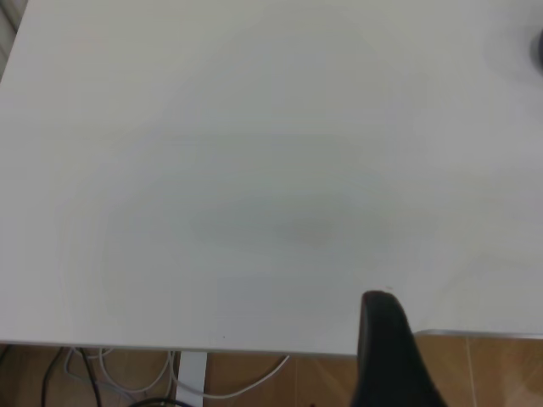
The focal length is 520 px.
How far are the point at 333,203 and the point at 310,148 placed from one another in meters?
0.07

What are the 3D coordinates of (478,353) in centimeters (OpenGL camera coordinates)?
(45.6, -32.5, -118.7)

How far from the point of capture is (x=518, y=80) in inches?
22.89

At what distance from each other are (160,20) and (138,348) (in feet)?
1.26

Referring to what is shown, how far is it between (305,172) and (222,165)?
8.5 cm

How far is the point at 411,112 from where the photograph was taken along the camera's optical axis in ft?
1.85

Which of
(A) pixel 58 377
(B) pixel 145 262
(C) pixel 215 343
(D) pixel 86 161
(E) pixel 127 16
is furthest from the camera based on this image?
(A) pixel 58 377

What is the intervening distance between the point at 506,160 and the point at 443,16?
20.3 cm

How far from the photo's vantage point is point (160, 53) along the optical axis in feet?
1.97

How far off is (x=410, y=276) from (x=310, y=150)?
0.17 meters

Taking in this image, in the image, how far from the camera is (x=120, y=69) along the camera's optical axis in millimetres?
592

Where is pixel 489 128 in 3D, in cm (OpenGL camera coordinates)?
(22.5, 8.6, -55.4)

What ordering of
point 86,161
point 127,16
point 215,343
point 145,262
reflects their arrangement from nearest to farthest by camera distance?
point 215,343 → point 145,262 → point 86,161 → point 127,16

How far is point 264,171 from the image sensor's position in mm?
534

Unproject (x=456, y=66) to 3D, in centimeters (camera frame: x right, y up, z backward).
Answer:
(20.1, 16.2, -59.0)

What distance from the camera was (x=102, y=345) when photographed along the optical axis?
1.510 ft

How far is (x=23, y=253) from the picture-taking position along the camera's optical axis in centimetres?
49.7

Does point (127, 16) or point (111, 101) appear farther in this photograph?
point (127, 16)

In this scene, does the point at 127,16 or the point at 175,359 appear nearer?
the point at 127,16

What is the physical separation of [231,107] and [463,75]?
0.26 meters

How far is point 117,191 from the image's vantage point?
0.53m

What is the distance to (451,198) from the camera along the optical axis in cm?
51.9

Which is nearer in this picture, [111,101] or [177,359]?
[111,101]
